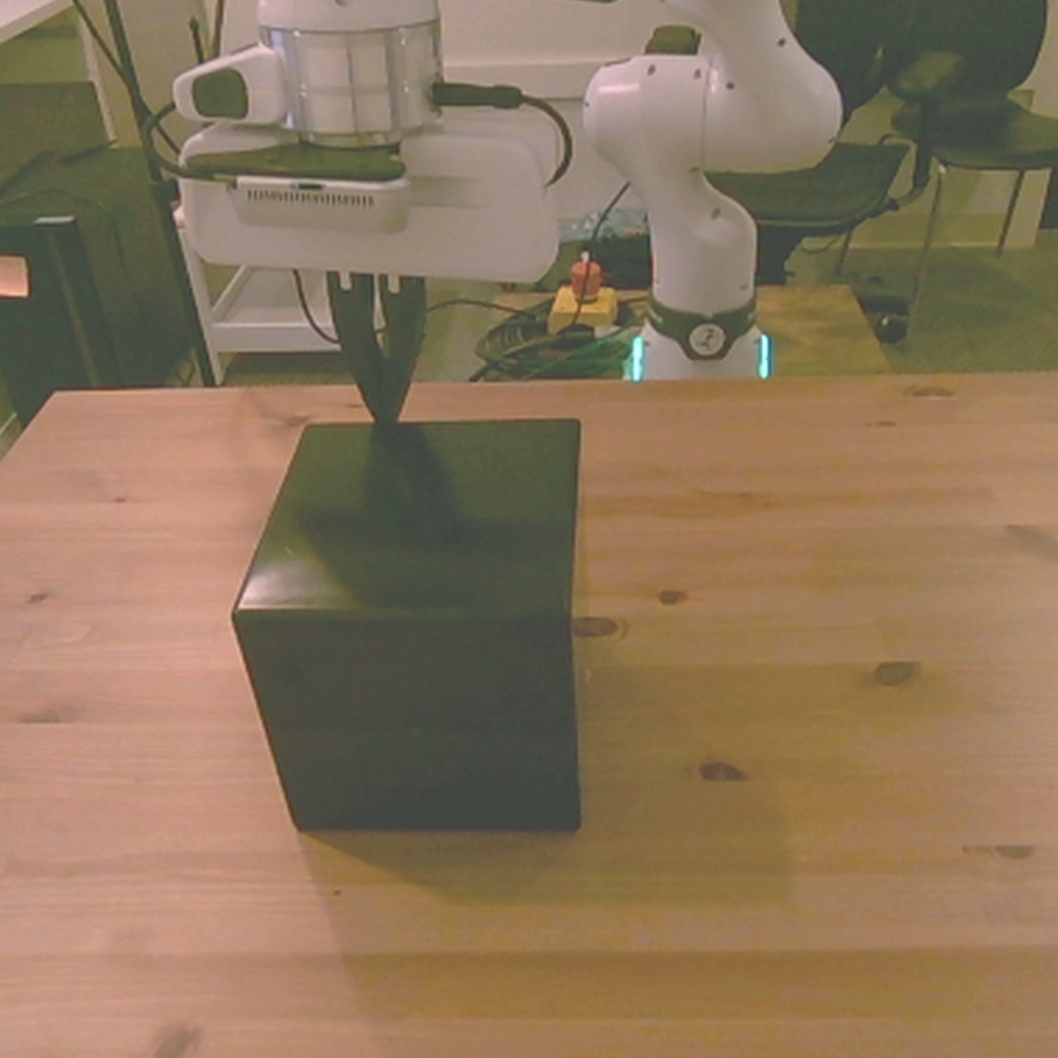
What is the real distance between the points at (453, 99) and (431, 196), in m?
0.048
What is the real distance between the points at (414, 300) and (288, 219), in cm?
7.8
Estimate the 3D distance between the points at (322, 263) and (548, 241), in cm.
12.7
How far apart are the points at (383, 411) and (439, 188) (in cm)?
13.9
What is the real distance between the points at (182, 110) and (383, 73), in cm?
10.9
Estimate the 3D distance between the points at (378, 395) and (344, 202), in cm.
11.6
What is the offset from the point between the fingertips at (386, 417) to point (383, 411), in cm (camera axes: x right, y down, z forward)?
0.0, -0.3, -1.4
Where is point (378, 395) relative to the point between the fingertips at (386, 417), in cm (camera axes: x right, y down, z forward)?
-0.3, -1.2, -1.3
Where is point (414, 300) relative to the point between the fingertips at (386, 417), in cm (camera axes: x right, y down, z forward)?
2.1, -6.2, -4.2
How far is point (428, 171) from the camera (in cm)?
54.1
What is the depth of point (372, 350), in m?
0.608
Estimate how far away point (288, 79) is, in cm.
50.6
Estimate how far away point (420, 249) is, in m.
0.559
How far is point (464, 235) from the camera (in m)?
0.550
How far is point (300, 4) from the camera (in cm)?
48.7
